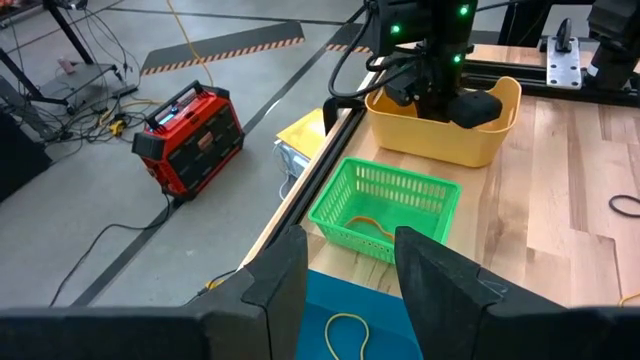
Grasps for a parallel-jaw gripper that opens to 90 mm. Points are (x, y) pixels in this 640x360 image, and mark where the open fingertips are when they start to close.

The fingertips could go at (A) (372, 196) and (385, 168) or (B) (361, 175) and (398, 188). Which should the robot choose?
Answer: A

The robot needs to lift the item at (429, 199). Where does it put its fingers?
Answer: [[427, 218], [466, 228]]

